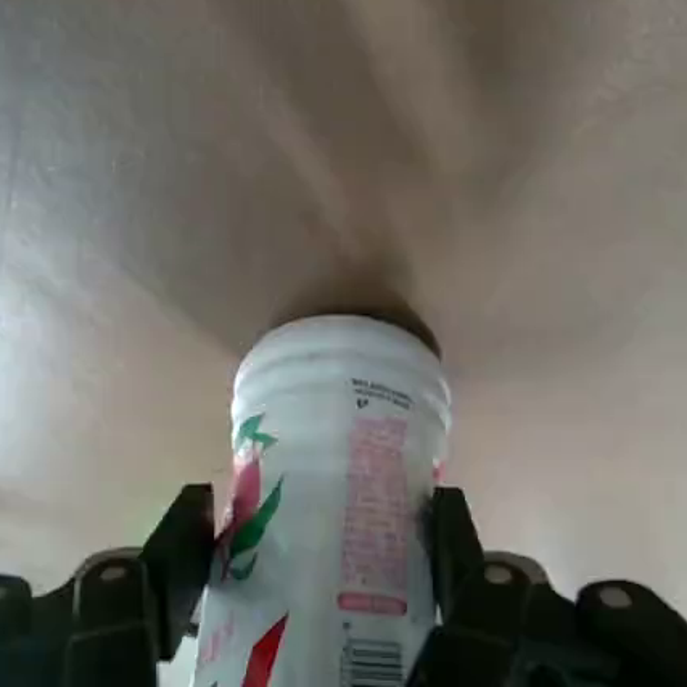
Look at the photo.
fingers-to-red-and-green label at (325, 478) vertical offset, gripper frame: Up 2cm.
